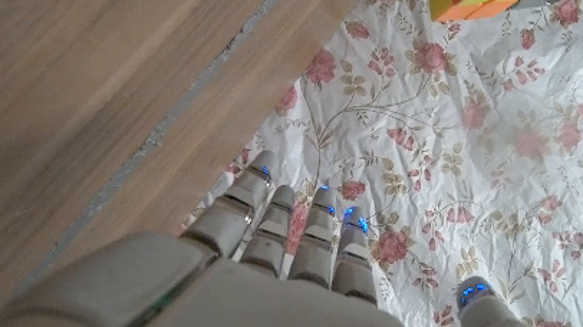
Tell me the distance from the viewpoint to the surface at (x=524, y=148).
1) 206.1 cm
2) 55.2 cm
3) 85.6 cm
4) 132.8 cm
2
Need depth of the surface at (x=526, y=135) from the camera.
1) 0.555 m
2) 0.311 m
1
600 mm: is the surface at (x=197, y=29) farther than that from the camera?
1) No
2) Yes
1
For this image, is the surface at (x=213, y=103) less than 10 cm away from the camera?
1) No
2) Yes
1
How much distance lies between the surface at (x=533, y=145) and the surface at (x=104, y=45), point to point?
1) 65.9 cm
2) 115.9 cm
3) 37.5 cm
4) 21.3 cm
1
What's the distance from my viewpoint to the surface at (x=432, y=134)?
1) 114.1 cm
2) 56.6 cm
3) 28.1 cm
2
